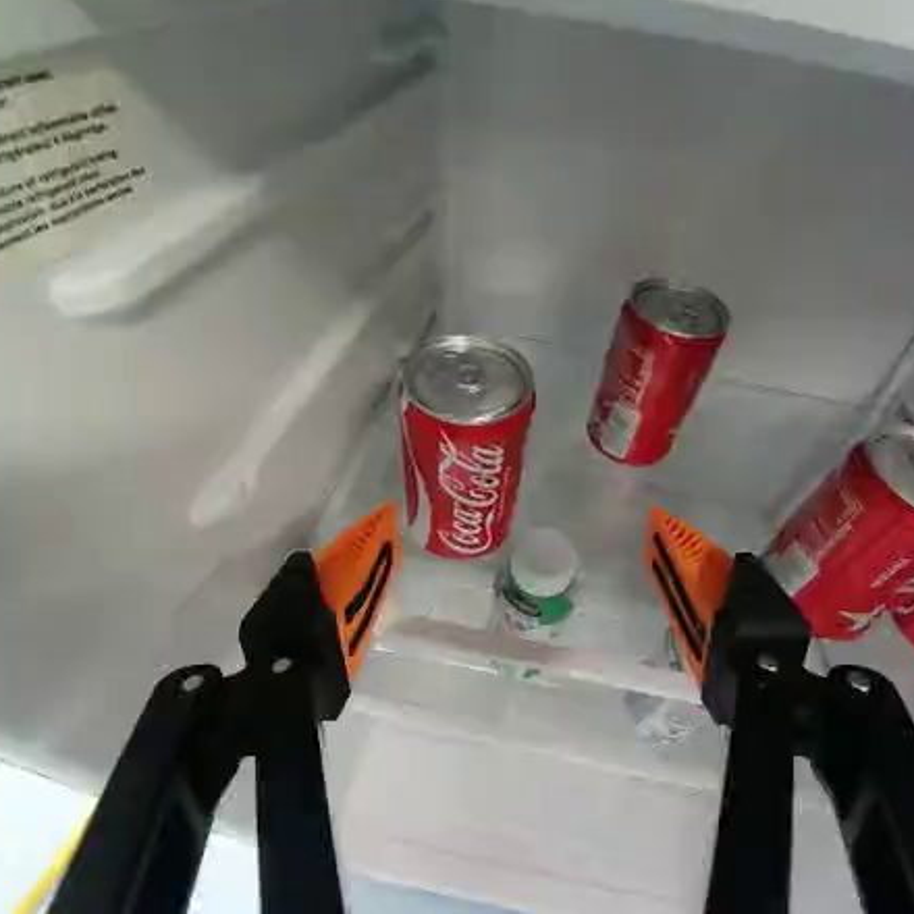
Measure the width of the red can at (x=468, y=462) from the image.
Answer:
Approximately 5.2cm.
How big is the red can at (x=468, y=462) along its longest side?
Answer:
Approximately 11.1cm.
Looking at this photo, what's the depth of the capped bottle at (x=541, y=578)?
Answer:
Approximately 29.8cm.
